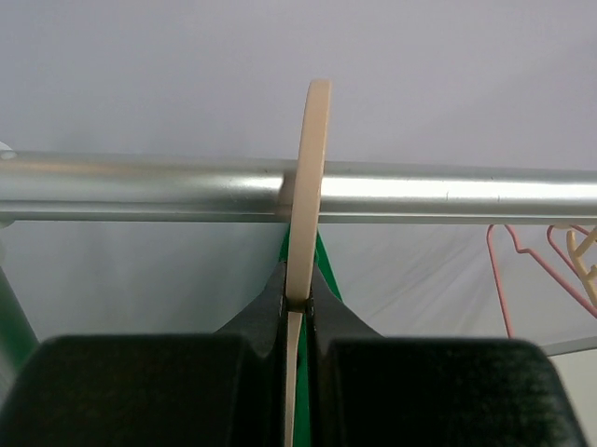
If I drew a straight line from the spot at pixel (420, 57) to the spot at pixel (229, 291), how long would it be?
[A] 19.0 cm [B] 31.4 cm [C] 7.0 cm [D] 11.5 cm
B
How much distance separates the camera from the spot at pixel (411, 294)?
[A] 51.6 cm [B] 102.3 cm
A
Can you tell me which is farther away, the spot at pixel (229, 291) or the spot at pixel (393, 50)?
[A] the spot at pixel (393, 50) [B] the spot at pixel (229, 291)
B
